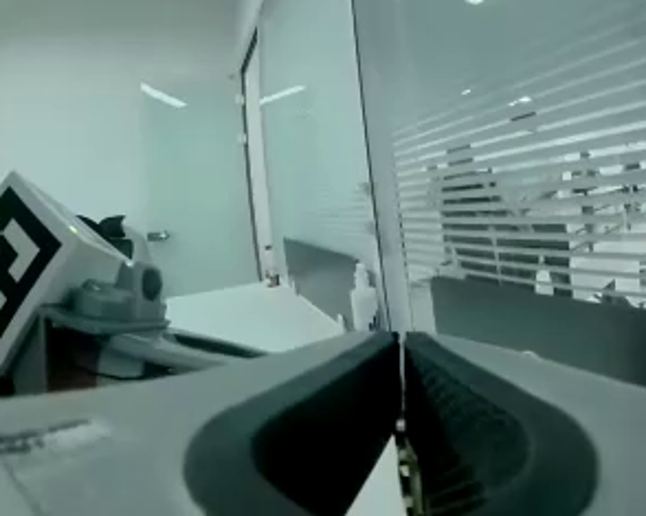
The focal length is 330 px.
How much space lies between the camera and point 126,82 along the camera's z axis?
7.695ft

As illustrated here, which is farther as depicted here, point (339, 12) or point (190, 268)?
point (190, 268)

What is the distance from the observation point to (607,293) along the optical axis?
0.945 ft

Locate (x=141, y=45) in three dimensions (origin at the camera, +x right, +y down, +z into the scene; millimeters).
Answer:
(-1595, -1620, 2299)

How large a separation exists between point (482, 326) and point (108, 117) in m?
2.978

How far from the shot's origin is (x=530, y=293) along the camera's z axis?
37.9 centimetres

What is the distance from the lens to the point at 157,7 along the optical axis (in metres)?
2.240

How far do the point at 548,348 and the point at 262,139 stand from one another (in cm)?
181.4

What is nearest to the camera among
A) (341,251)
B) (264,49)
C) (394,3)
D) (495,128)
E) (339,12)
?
(495,128)

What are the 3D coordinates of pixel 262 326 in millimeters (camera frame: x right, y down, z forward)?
(-214, 242, 1235)

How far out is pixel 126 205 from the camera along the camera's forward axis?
2.545 meters

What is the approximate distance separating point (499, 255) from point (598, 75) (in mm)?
279

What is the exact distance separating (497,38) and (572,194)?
24.3 centimetres

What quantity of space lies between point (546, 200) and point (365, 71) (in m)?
0.536

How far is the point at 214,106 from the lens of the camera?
2517 mm

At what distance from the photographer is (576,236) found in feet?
1.042

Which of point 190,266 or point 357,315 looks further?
point 190,266

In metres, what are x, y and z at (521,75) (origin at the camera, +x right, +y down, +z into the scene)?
(0.253, -0.227, 0.330)

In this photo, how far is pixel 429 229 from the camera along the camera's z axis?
23.26 inches

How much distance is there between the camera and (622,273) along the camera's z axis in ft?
0.893

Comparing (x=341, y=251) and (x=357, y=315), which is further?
(x=341, y=251)

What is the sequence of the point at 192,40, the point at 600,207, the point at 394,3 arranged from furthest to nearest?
the point at 192,40
the point at 394,3
the point at 600,207

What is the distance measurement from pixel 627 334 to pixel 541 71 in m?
0.324
